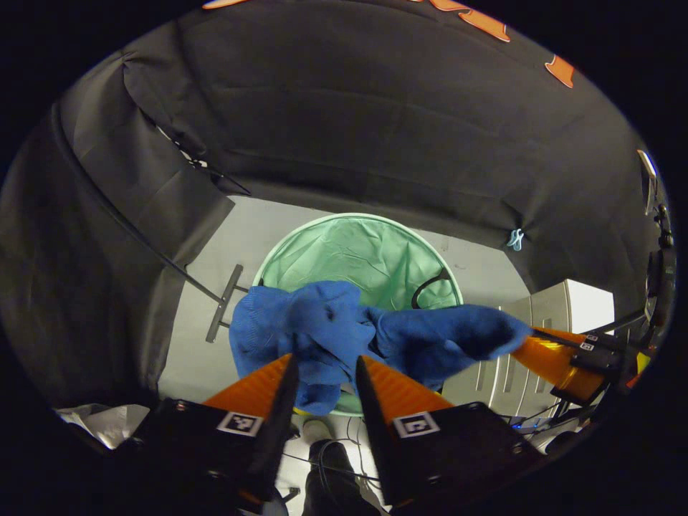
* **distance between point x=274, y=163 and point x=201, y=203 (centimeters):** 34.3
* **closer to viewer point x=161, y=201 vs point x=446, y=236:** point x=161, y=201
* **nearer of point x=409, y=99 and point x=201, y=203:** point x=409, y=99
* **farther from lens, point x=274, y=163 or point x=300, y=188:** point x=300, y=188
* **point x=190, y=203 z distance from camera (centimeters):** 69.9
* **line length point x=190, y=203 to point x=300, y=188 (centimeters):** 43.8
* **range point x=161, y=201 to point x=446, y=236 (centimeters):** 116.7
